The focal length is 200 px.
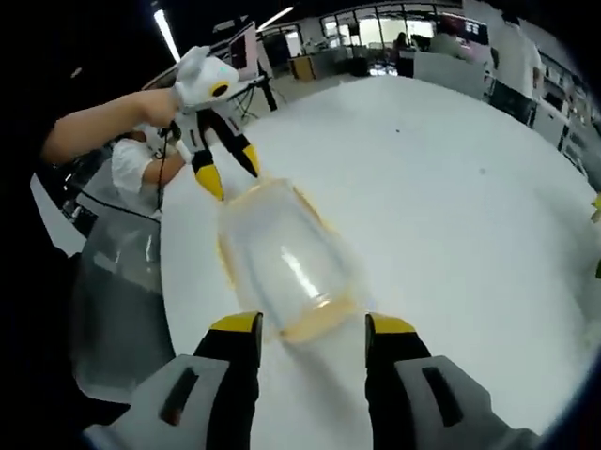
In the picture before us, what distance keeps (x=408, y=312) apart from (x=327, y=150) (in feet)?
1.11

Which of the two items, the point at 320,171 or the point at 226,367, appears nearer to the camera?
the point at 226,367

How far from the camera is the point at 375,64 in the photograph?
3094 mm

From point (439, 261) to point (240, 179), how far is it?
40.0 cm

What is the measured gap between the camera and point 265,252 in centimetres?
27.6

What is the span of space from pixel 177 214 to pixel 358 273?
43.3 centimetres

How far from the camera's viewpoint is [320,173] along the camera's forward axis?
1.146 ft

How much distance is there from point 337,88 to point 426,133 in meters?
0.54

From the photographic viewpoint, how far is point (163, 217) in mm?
436

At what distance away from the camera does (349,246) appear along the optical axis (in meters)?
0.25

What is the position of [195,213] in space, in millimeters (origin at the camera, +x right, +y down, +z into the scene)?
(-246, -33, 389)

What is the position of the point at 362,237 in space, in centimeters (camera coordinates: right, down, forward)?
(7.1, 1.2, 25.0)

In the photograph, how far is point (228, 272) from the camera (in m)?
0.27

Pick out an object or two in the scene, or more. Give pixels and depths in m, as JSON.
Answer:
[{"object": "container", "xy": [286, 258], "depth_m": 0.262}]

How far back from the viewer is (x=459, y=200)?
240 mm

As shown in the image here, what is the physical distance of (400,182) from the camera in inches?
11.42

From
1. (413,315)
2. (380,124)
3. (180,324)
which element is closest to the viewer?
(413,315)

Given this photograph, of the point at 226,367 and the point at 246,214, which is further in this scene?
the point at 246,214
